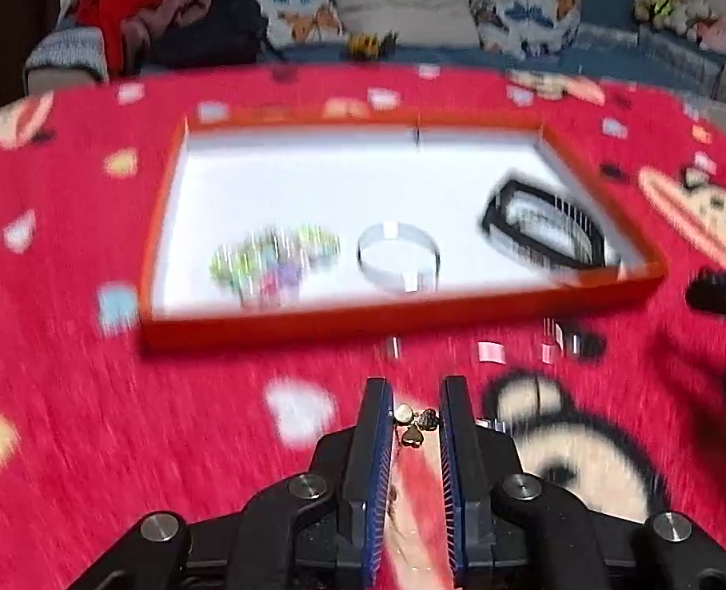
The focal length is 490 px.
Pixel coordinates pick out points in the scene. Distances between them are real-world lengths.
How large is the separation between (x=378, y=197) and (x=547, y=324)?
0.14 meters

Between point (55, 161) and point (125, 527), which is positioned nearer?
point (125, 527)

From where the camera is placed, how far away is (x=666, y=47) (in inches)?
70.09

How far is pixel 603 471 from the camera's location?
20.0cm

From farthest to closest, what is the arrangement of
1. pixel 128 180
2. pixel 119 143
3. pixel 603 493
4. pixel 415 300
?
pixel 119 143 → pixel 128 180 → pixel 415 300 → pixel 603 493

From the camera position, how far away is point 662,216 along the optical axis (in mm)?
361

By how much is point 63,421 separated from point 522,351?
0.24 m

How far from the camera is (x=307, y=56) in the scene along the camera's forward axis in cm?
144.6

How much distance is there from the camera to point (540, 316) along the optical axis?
26.9cm

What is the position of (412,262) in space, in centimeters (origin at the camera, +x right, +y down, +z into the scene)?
(3.0, -1.9, 29.1)

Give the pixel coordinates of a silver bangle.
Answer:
(401, 257)

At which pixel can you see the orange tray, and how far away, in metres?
(401,321), 0.247 metres

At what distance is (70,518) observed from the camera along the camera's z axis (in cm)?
16.8

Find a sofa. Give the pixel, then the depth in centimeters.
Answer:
[401,10], 160.2 centimeters

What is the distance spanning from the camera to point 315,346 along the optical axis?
245 millimetres

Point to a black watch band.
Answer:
[547,227]

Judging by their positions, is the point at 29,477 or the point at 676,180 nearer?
the point at 29,477

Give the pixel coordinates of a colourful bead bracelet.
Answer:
(273, 263)

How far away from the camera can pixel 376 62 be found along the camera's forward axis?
144.6cm

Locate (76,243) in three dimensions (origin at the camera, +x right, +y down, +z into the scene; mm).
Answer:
(-191, -30, 285)

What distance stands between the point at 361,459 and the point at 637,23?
2.67 m

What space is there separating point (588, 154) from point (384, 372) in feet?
1.05
